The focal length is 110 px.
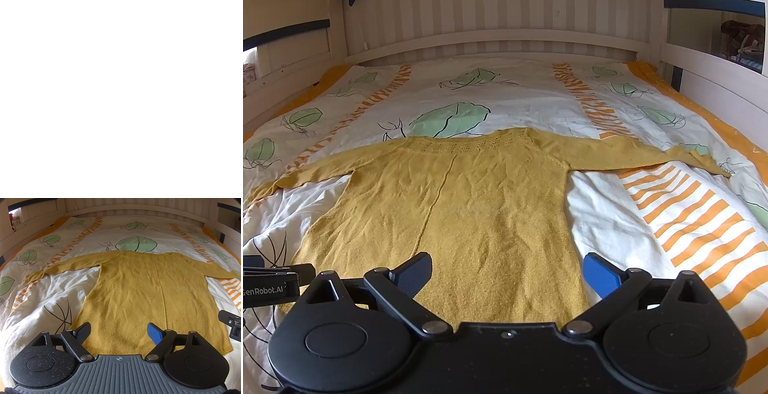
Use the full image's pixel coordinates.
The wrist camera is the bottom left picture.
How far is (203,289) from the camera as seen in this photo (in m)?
0.297

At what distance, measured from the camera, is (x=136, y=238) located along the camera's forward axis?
0.651 meters

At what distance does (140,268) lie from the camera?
39.8cm

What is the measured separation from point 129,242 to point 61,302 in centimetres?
51.9

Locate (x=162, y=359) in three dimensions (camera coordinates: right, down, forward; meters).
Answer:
(0.027, 0.038, 0.061)

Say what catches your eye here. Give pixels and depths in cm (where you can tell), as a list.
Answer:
- rumpled white duvet (45, 300)
- mustard-yellow knit sweater (143, 291): 30.7 cm

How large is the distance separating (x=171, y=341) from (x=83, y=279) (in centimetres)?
33.5

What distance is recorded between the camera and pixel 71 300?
28.4 centimetres

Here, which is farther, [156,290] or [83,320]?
[156,290]

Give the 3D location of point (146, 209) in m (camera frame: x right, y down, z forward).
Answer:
(0.320, -1.030, 0.976)

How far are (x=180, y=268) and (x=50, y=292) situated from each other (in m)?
0.486

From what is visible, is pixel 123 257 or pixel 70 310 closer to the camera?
pixel 70 310

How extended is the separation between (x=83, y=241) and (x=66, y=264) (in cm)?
32.6

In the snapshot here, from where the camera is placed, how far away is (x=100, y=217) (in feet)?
3.405

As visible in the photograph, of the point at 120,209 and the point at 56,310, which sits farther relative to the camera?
the point at 120,209

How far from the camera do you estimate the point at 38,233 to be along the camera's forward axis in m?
0.727

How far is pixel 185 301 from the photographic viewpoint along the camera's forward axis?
0.871 feet

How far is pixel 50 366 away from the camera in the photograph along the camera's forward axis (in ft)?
0.153
